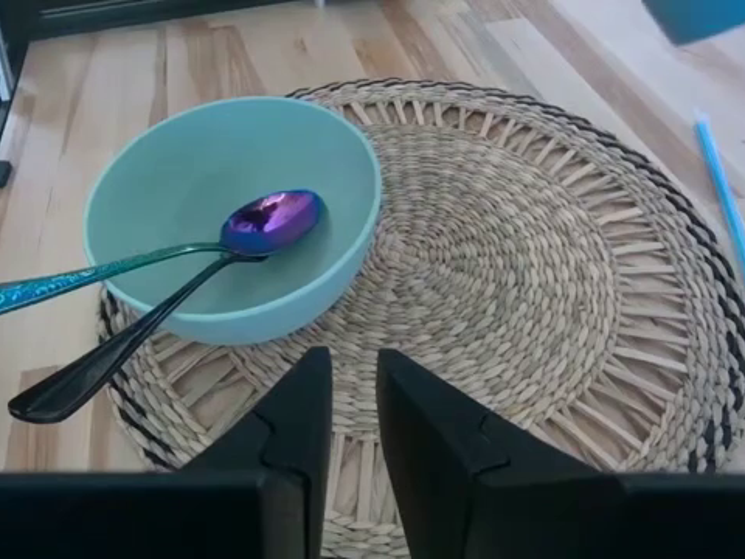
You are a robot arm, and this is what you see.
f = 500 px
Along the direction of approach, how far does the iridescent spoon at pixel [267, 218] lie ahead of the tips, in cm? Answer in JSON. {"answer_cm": 18.1}
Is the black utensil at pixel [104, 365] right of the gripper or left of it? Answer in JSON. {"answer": "left"}
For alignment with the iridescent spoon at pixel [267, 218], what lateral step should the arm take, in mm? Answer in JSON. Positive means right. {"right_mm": -34}
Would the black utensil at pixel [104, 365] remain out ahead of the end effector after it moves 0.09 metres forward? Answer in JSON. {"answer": false}
